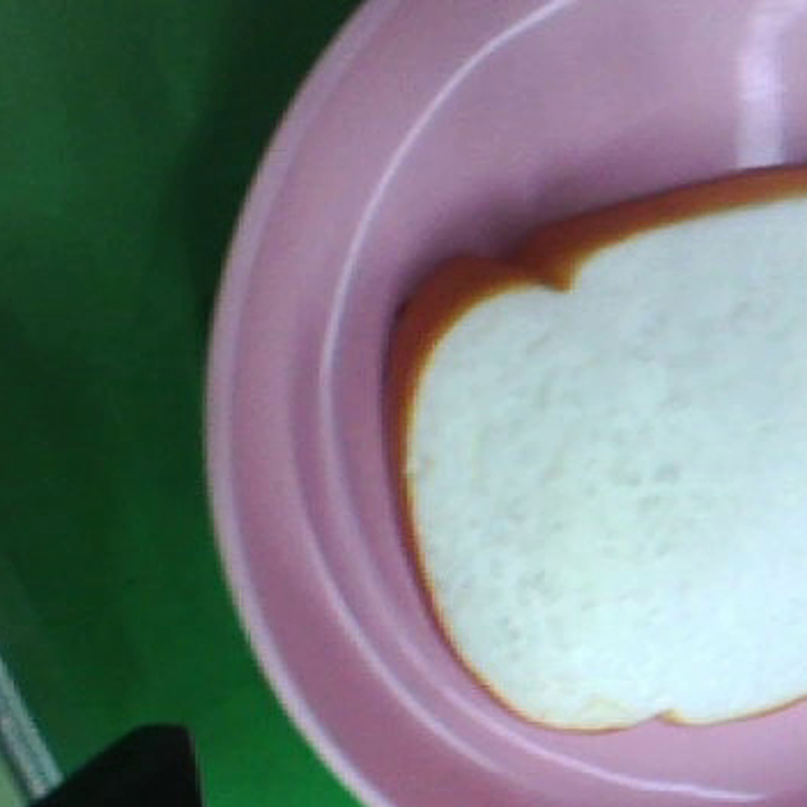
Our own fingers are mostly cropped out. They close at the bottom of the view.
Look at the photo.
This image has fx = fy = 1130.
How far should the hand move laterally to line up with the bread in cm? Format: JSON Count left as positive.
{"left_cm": -4}
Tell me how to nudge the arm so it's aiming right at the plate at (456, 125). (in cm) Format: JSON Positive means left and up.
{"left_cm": 1, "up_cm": 6}
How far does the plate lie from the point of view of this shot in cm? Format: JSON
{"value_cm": 18}
